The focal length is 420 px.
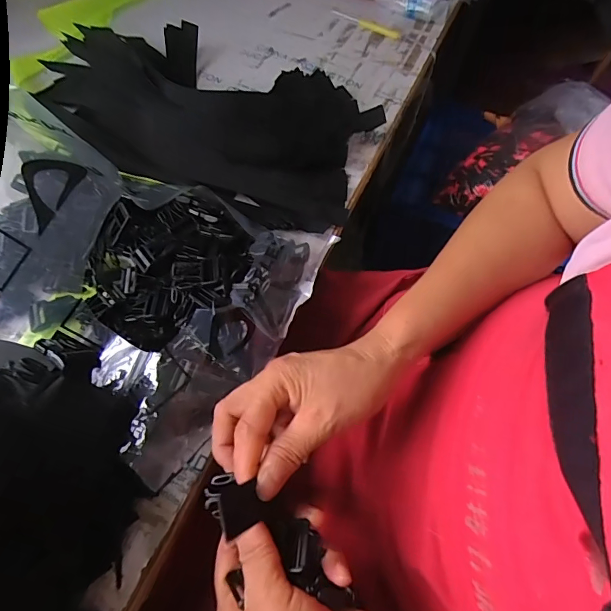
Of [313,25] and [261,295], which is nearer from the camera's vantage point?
[261,295]

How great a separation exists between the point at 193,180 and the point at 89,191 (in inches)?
4.33

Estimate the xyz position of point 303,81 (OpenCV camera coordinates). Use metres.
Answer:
(-0.003, -0.283, 0.530)

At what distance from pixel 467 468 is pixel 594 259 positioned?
145 millimetres

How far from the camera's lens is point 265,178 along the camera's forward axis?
47.5cm

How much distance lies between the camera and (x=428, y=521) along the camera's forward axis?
10.91 inches

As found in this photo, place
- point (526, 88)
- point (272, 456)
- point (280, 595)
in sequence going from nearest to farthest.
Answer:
point (280, 595) → point (272, 456) → point (526, 88)

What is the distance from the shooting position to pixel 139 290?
0.414 m

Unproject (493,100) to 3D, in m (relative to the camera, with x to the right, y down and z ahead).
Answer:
(0.511, -0.559, 1.138)

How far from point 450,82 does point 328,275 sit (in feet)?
2.702

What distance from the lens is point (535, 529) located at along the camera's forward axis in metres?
0.224

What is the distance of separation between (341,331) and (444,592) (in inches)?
9.36

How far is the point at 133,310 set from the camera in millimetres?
399

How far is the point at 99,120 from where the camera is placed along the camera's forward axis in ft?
1.686

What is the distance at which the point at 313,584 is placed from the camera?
0.240 metres

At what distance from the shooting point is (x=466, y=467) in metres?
0.267

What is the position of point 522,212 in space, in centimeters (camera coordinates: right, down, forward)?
(17.0, -7.3, 32.8)

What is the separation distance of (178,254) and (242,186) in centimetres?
11.5

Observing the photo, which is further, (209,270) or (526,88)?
(526,88)

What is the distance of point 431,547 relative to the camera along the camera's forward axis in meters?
0.272

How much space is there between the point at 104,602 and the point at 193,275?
26.0 cm

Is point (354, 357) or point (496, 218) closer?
point (354, 357)

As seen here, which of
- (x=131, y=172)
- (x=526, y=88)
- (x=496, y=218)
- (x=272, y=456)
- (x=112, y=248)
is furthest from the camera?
(x=526, y=88)
